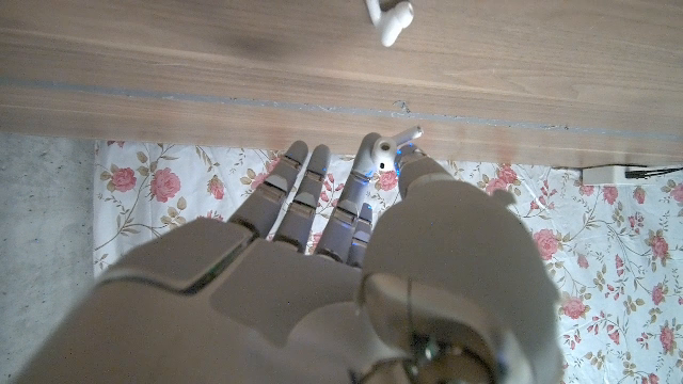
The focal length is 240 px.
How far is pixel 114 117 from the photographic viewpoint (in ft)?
1.109

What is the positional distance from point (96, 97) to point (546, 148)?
0.698 metres

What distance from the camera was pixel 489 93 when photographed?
0.796 ft

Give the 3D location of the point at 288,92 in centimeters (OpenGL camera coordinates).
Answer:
(-6.0, 10.5, -25.1)

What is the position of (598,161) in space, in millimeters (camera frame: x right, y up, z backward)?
(614, 87, -577)

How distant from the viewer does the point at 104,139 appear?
0.463 metres

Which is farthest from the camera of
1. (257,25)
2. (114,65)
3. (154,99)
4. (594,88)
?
(154,99)

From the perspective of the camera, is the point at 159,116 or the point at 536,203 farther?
the point at 536,203

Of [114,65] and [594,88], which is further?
[594,88]

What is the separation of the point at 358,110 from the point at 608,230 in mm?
843

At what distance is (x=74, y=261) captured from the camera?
1.841 ft

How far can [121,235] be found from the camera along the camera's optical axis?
516 millimetres

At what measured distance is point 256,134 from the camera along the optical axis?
41.1cm

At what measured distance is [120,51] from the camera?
185 mm

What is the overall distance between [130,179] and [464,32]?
0.645m

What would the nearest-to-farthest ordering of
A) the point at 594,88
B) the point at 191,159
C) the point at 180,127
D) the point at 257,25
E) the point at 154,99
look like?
the point at 257,25
the point at 594,88
the point at 154,99
the point at 180,127
the point at 191,159

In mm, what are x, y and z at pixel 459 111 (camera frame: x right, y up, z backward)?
(139, 100, -289)

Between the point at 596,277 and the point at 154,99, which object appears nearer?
the point at 154,99

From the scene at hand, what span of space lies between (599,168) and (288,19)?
0.858 meters

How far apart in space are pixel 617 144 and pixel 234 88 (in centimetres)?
61.9

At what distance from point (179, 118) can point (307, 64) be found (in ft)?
0.811

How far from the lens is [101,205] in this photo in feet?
1.665

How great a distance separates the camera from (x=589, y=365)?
2.144 ft
